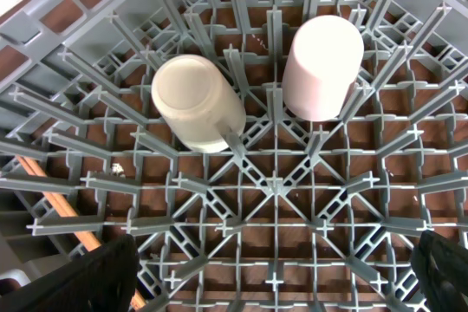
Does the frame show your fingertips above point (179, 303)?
yes
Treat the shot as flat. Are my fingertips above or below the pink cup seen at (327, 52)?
below
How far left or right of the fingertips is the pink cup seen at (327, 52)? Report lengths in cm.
4.4 centimetres right
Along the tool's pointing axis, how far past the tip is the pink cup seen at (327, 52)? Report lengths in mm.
168 millimetres
